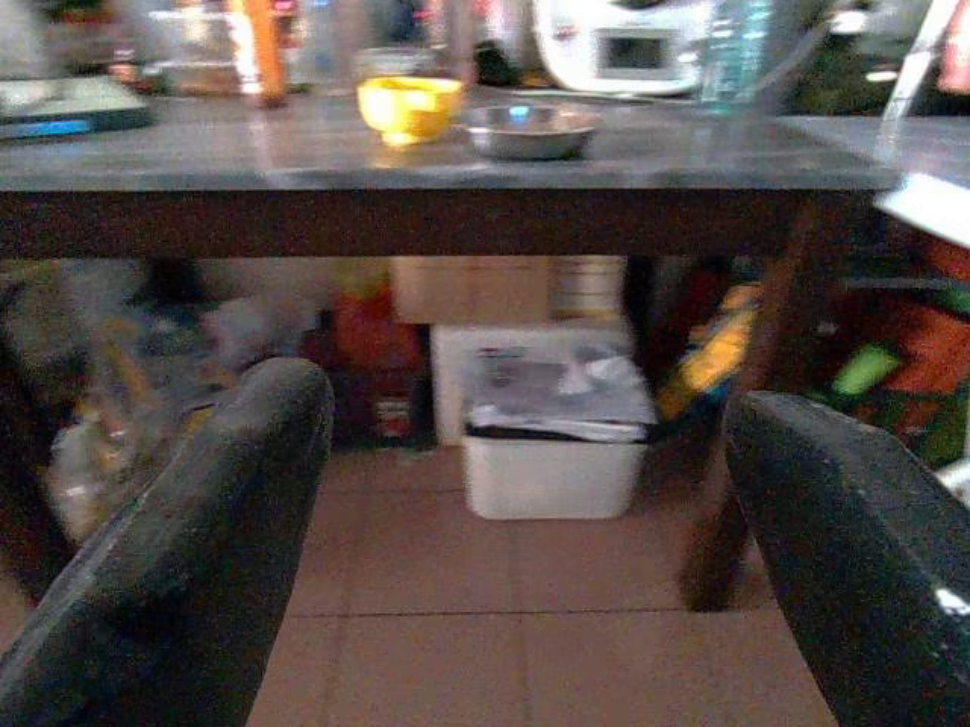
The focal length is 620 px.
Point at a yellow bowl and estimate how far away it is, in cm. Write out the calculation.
Location: (402, 106)
Edges: (361, 110), (455, 110)
Size in the image = 455 − 361 = 94 px
Real size ≈ 10.5 cm
Distance = focal length × real size ÷ size in the image = 620 × 10.5 ÷ 94 = 69.3 cm
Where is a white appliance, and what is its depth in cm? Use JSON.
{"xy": [600, 46], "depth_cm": 92.3}
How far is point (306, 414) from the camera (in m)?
0.09
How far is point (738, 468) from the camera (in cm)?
9.8
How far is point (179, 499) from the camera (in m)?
0.07
